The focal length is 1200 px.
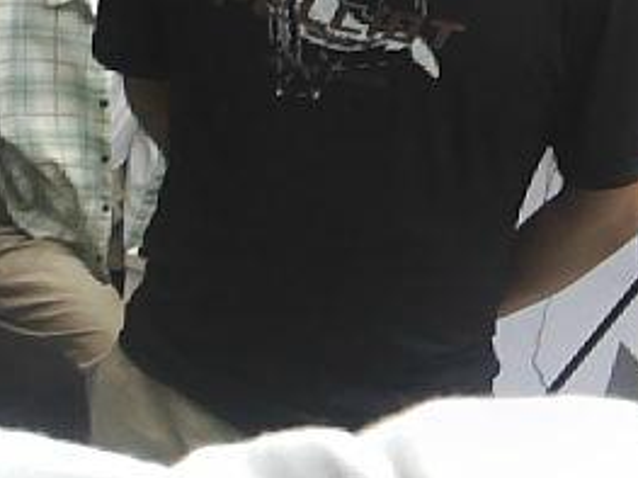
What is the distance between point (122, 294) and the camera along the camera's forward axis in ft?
6.491

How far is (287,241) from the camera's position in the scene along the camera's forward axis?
0.996 metres

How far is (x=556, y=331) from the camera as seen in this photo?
10.319 feet

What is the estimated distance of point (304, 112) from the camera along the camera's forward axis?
3.054ft

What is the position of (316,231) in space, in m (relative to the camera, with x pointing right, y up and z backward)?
(-0.002, 0.006, -0.982)

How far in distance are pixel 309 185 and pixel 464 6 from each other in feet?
0.629

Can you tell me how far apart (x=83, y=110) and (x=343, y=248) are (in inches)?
36.45

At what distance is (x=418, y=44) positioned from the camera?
0.883 metres

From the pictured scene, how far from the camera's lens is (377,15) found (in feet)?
2.889

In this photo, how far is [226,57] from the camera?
36.77 inches

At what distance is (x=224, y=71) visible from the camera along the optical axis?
3.090 ft

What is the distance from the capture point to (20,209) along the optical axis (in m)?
1.899

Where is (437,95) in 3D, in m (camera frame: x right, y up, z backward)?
(0.089, 0.108, -0.902)

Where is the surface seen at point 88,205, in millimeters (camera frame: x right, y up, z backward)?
(-341, 49, -1867)
